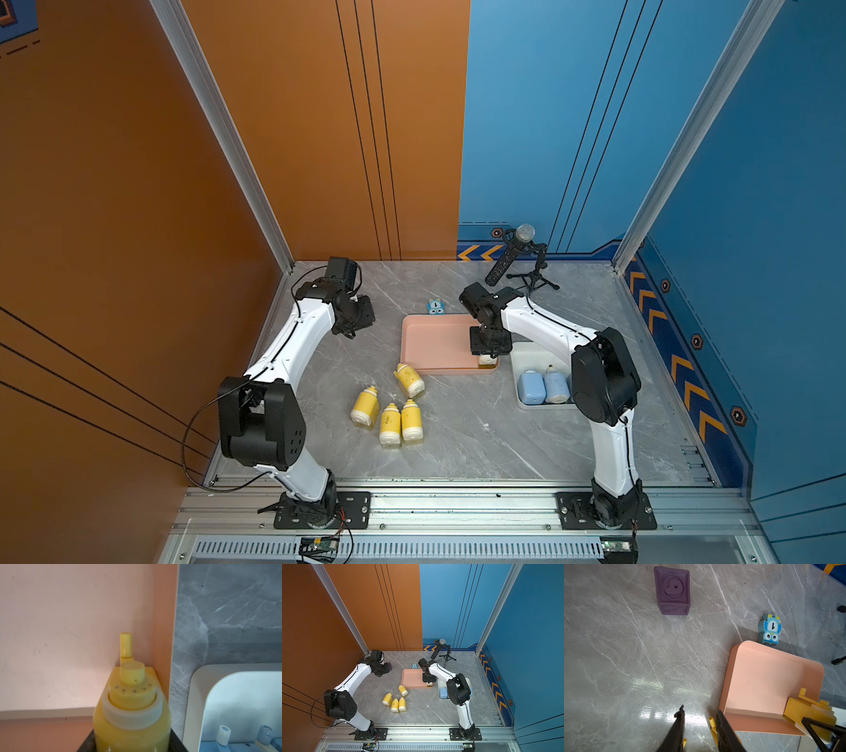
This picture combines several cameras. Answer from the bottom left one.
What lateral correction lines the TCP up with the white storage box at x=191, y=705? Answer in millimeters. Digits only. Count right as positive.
69
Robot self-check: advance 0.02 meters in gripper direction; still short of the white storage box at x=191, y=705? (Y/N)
Y.
